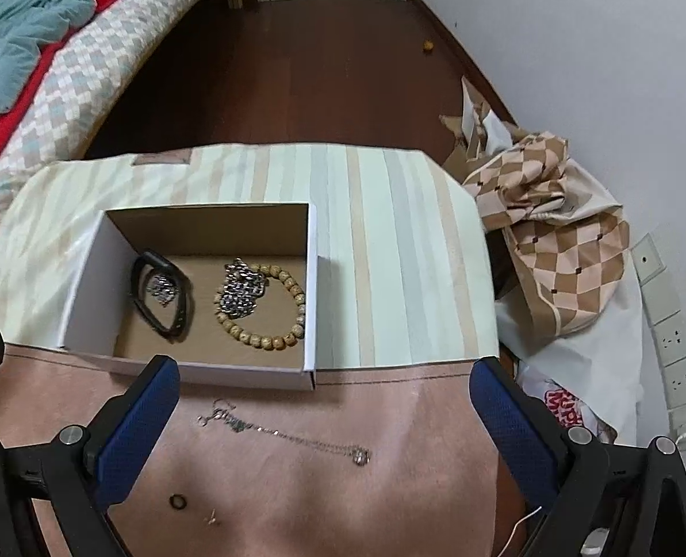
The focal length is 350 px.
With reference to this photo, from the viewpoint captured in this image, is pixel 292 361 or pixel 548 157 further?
pixel 548 157

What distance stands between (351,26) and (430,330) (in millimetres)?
1735

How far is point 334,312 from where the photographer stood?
0.930 ft

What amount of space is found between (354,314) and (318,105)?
40.23 inches

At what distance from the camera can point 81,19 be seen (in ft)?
1.668

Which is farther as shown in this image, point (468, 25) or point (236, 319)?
point (468, 25)

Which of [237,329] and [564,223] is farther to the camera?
[564,223]

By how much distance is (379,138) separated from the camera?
1030 mm

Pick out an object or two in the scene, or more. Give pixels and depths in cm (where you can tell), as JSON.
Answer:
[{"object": "black band", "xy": [163, 294]}, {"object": "tiny earring", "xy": [211, 518], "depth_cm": 20.2}, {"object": "open cardboard box", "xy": [85, 282], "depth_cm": 21.4}, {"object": "thin silver necklace", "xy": [292, 434]}, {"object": "wooden bead bracelet", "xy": [280, 328]}]

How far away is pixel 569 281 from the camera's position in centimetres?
56.8

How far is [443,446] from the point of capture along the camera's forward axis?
0.775 ft

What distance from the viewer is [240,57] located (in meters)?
1.260

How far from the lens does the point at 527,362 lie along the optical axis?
0.632 meters

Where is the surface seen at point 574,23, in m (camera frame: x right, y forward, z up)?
(0.603, 0.574, 0.628)

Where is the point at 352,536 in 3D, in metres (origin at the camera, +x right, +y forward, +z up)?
(0.010, 0.203, -0.184)

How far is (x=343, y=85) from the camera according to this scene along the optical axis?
1.162m

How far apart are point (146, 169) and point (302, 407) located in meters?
0.303

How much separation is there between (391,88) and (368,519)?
1.304 m
